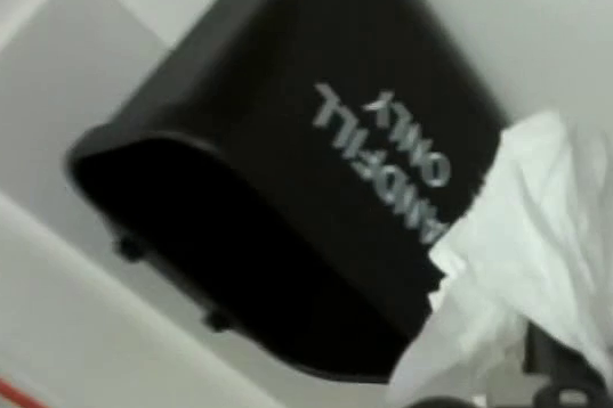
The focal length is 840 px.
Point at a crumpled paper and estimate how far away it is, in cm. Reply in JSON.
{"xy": [557, 242], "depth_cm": 15.3}
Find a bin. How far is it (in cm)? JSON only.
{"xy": [323, 87], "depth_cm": 37.1}
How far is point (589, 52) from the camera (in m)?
0.425
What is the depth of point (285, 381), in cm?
59.3
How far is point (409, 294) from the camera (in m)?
0.380
